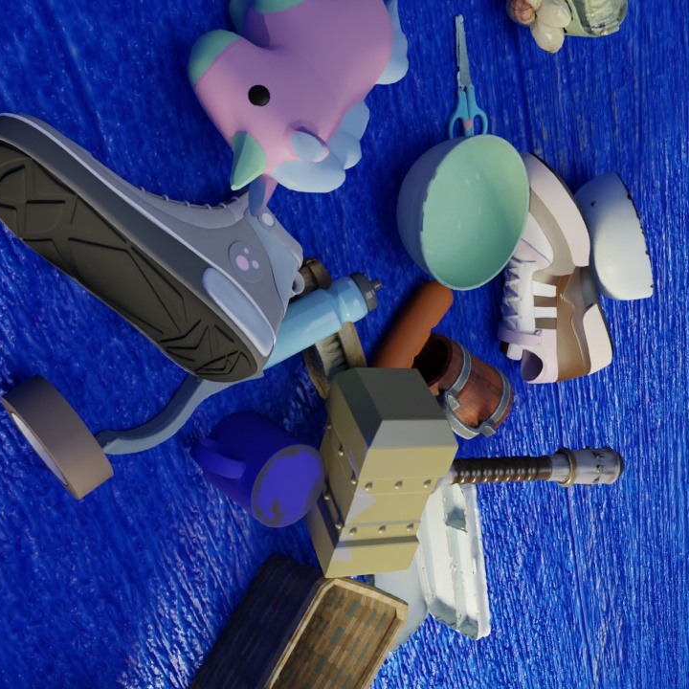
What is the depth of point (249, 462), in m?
0.745
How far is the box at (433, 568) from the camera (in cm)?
96.6
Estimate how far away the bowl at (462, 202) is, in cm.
86.3
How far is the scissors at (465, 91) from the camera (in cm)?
87.0
